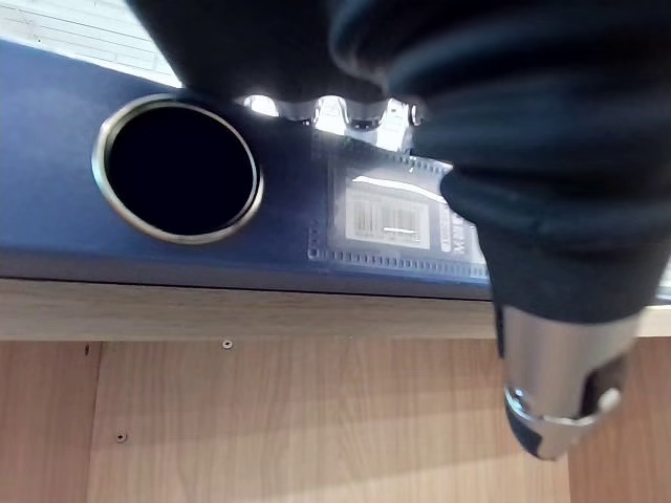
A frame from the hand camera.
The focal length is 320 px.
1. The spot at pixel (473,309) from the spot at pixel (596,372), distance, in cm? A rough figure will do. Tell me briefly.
roughly 9 cm
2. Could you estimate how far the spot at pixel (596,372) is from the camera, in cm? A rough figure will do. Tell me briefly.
The camera is 6 cm from the spot at pixel (596,372).
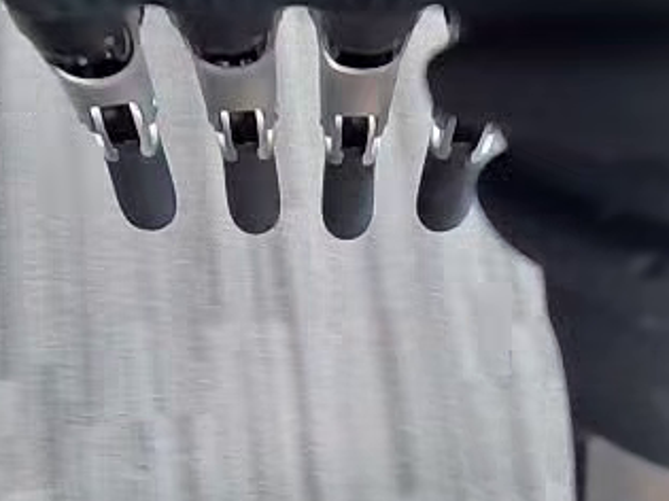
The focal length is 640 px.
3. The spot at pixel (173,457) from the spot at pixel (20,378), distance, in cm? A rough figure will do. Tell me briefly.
roughly 16 cm
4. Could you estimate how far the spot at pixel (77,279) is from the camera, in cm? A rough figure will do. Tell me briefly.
The camera is 62 cm from the spot at pixel (77,279).
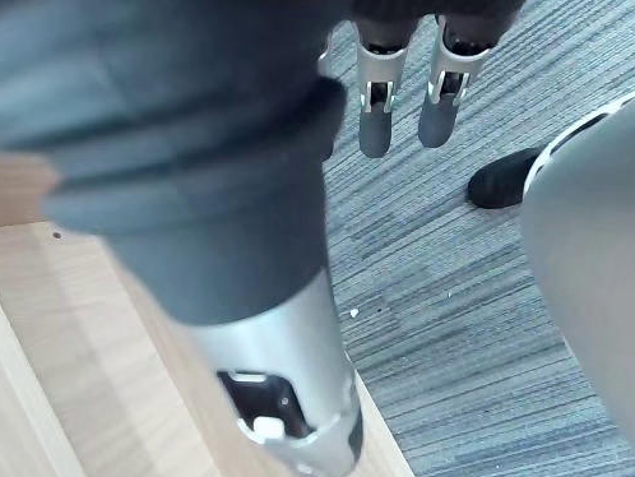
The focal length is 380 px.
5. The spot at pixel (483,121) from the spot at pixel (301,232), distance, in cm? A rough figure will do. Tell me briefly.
roughly 58 cm
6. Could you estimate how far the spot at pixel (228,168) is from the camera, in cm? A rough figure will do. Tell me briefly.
The camera is 4 cm from the spot at pixel (228,168).
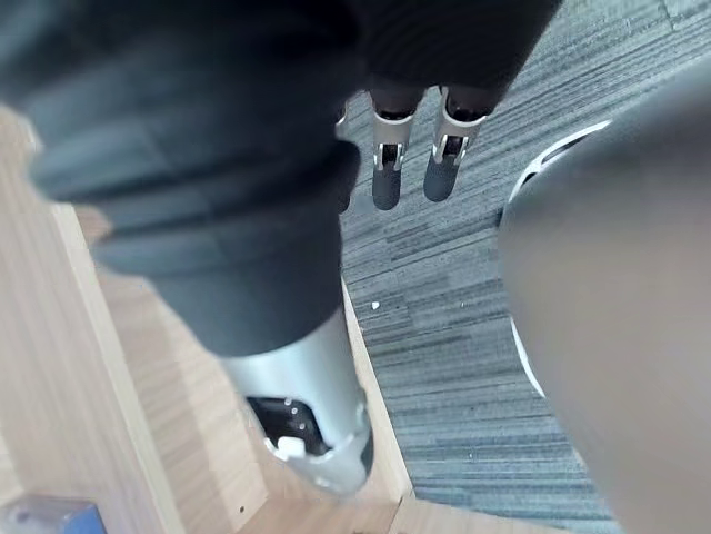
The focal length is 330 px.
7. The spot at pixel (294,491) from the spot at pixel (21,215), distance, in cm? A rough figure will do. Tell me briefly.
roughly 73 cm
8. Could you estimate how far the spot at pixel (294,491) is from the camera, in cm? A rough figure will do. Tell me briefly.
The camera is 77 cm from the spot at pixel (294,491).
